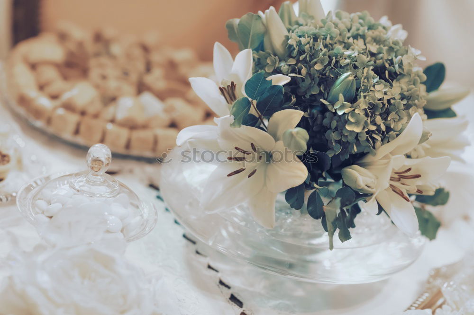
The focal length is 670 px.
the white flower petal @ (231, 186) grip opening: 43 mm
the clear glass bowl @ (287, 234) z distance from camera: 721 mm
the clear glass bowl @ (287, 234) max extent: 274 mm
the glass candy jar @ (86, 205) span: 138 mm
